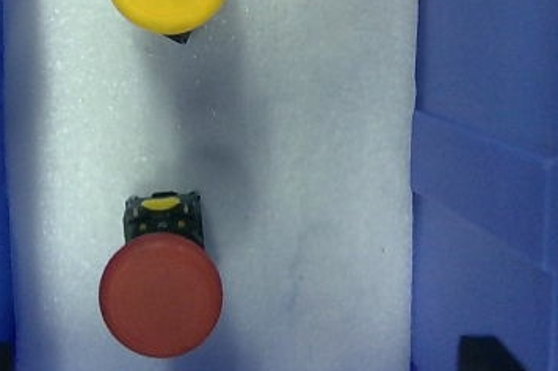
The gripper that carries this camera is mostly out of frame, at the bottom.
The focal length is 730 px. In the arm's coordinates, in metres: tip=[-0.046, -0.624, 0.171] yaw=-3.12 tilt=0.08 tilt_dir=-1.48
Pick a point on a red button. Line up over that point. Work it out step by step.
Red button: at (160, 284)
Where the gripper would land: (216, 275)
Offset right in the image ≈ -0.017 m
Offset up in the image ≈ -0.003 m
Image right, in the arm's axes = (cos(yaw), sin(yaw)) = (cos(-3.12), sin(-3.12)) = (-1.000, -0.022)
Image up, in the arm's axes = (-sin(yaw), cos(yaw)) = (0.022, -1.000)
Move = offset right * image right + offset up * image up = -0.017 * (-1.000, -0.022) + (-0.003) * (0.022, -1.000) = (0.017, 0.003) m
Target = tip + move = (-0.046, -0.624) + (0.017, 0.003) = (-0.029, -0.621) m
Distance to move = sqrt(0.017^2 + 0.003^2) = 0.017 m
Lined up to begin with (within 0.02 m)? 0.017 < 0.02, so yes
